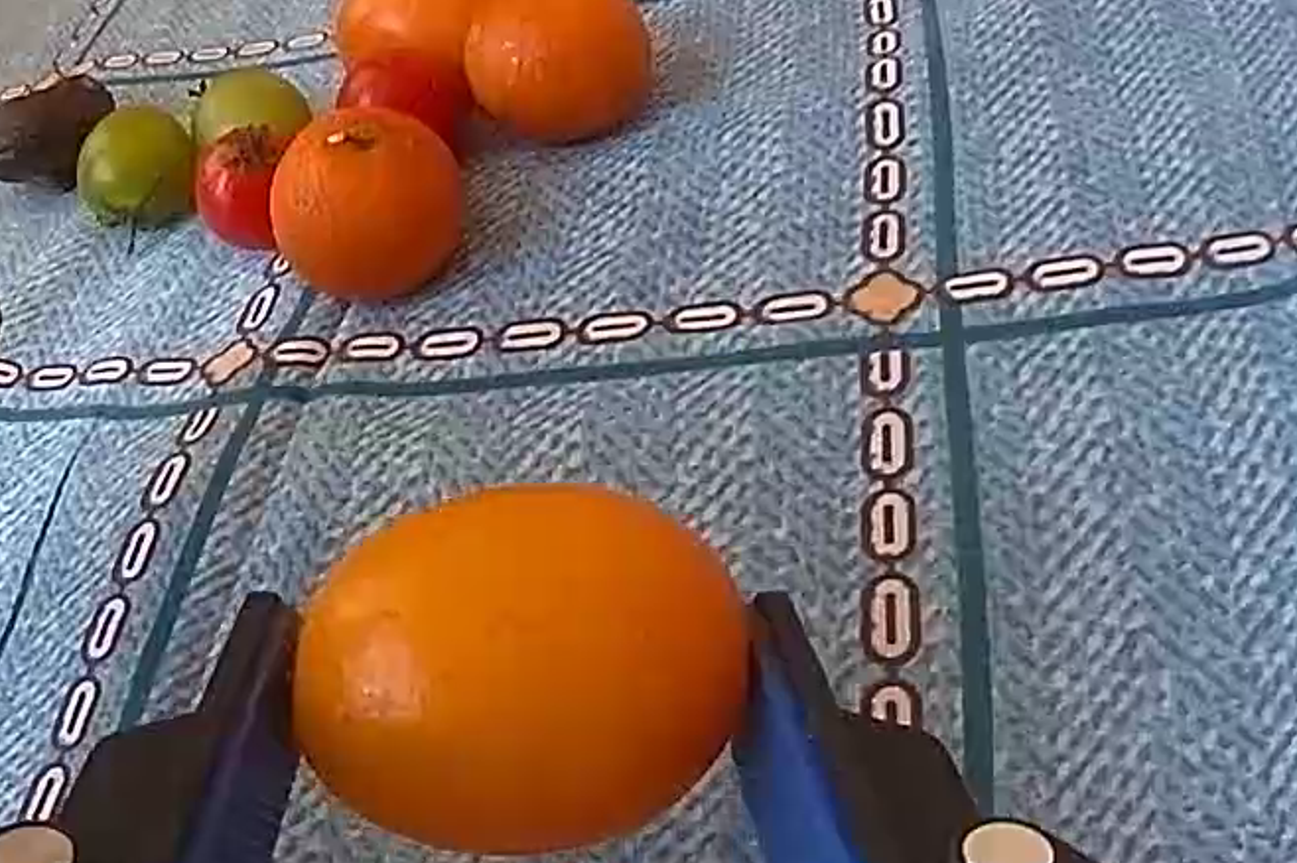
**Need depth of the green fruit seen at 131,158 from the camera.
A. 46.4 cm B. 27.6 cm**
B.

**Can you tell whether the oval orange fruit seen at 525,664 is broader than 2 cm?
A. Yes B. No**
A.

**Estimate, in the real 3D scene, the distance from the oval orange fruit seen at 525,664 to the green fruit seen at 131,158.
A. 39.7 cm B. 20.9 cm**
B.

